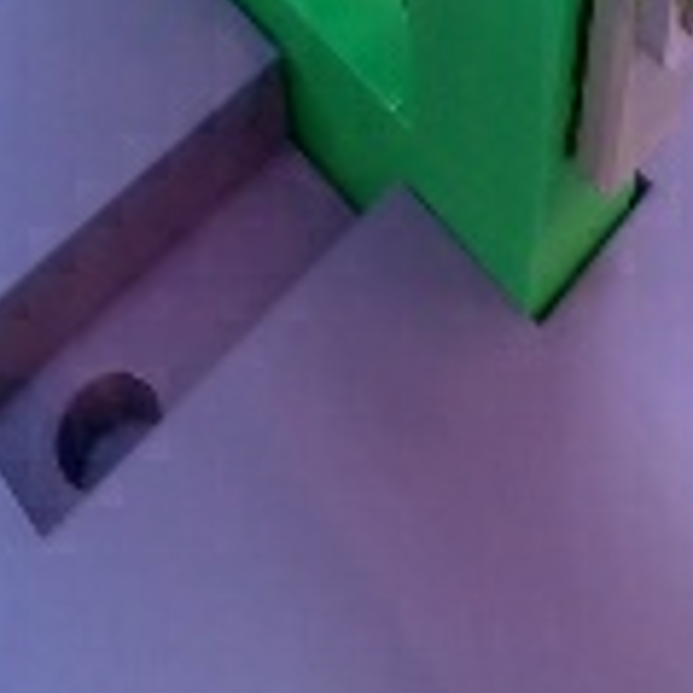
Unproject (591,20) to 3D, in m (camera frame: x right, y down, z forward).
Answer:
(0.032, -0.032, 0.116)

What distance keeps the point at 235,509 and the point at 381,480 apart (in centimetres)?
2.3

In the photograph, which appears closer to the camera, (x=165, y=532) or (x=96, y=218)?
(x=165, y=532)

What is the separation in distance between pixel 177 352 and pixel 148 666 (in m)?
0.055

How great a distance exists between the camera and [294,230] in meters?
0.192

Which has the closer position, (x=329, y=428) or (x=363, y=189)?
(x=329, y=428)

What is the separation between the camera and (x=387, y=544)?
0.470 ft

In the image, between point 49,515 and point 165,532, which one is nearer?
point 165,532

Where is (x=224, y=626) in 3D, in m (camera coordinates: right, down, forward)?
(-0.017, 0.030, 0.140)

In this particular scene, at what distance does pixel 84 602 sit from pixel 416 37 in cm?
8.2

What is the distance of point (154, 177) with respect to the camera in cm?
17.7

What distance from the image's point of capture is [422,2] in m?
0.138

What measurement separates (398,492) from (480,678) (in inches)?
0.99

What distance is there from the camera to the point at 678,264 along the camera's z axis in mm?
160

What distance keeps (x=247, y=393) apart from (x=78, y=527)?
0.096 feet

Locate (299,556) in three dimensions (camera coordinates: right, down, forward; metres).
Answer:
(-0.007, 0.024, 0.144)

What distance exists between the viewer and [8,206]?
17.3 centimetres

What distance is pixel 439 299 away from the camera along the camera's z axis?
160 mm

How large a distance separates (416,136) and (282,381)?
0.039m

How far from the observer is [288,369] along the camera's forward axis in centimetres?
15.6

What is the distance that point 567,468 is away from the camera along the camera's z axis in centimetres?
14.6
